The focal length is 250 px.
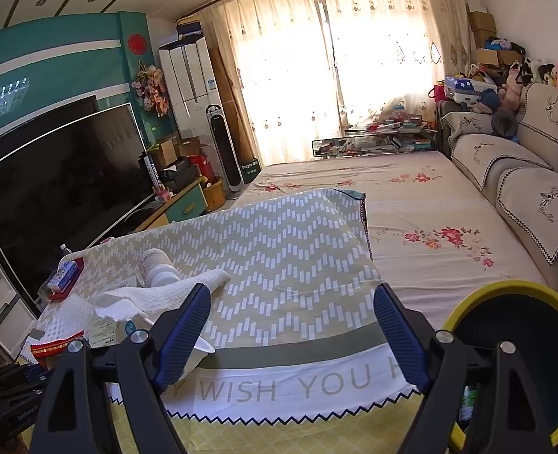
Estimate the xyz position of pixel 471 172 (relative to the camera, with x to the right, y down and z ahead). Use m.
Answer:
(1.244, -0.352, 1.213)

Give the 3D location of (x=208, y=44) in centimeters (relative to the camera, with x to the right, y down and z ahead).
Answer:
(-82.7, -203.3, 212.2)

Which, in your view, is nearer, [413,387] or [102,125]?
[413,387]

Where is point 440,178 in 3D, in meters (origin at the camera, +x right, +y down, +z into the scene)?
(1.123, -0.337, 1.431)

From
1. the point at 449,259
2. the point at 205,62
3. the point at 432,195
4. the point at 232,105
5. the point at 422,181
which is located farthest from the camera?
the point at 232,105

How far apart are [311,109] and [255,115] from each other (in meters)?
0.646

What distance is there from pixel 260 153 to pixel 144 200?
4.833ft

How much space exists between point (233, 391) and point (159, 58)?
108.08 inches

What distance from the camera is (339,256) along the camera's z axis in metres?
0.261

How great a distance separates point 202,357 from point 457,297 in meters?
0.849

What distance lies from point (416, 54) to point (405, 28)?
1.015 ft

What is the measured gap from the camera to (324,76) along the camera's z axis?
2165mm

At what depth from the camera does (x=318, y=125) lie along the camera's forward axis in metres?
2.480

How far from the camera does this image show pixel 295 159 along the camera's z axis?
2679 millimetres

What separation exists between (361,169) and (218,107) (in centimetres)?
144.7

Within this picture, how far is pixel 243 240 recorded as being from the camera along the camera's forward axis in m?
0.339

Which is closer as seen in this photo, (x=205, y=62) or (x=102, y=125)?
(x=102, y=125)

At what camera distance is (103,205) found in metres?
1.453

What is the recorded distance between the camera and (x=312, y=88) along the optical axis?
227.2cm

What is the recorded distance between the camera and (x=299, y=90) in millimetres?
2313

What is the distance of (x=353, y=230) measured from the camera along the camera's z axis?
33.3cm

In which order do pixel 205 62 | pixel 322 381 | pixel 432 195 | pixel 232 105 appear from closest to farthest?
pixel 322 381 < pixel 432 195 < pixel 205 62 < pixel 232 105

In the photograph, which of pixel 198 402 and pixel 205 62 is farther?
pixel 205 62
